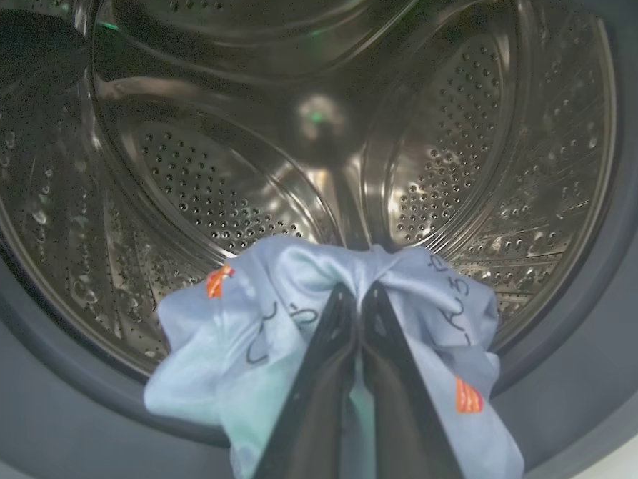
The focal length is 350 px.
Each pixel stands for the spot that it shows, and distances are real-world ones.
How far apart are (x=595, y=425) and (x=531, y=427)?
34 millimetres

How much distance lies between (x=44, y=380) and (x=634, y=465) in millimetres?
284

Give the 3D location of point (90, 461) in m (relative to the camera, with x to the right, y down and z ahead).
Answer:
(-0.103, 0.100, 0.171)

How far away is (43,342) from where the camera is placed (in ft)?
0.62

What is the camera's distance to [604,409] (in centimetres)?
13.8

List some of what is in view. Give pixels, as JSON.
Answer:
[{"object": "light-blue garment", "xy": [253, 323]}, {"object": "steel drum", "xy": [231, 159]}]

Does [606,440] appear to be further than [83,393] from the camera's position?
No

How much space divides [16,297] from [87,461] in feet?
0.28

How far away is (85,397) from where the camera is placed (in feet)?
0.62

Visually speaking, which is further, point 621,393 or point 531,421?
point 531,421

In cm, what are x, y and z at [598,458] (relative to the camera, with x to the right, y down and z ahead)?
(12.8, 10.2, 14.7)

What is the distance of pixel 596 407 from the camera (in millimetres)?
141

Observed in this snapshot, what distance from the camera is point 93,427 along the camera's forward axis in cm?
18.4

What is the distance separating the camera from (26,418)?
16.1 cm

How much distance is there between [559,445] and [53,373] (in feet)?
0.79

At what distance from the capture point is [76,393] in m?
0.19

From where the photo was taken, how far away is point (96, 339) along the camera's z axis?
217 mm
